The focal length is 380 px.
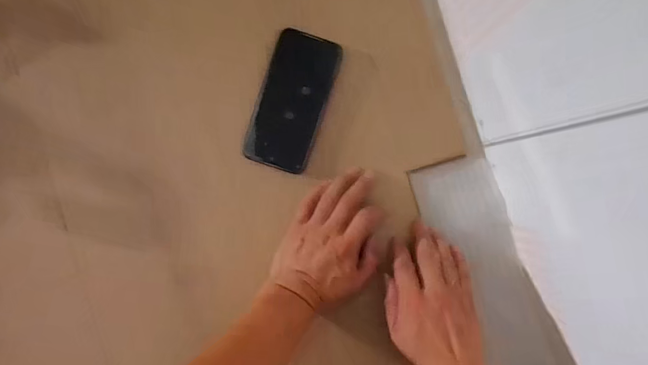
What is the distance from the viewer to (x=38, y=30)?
0.444 metres

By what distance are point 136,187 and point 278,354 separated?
0.265m

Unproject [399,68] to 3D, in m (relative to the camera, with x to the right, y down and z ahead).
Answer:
(0.088, -0.133, 0.443)

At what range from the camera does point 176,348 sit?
45.5 centimetres

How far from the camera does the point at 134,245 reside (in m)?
0.460

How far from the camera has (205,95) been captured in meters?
0.468

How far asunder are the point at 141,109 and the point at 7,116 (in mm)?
155

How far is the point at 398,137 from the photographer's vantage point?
0.458 meters

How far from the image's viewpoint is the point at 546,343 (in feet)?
1.671

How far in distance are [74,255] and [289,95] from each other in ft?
1.057

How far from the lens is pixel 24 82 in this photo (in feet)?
1.462

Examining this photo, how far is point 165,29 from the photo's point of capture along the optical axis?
0.463 meters

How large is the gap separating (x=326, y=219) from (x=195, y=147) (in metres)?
0.185

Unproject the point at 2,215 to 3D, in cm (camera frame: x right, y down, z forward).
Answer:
(-39.8, 4.1, 47.1)

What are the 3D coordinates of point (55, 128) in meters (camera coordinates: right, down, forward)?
(-0.314, -0.064, 0.445)

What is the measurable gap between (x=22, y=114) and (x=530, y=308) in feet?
2.288

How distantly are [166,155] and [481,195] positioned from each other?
0.384 metres

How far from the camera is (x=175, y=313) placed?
0.457 metres
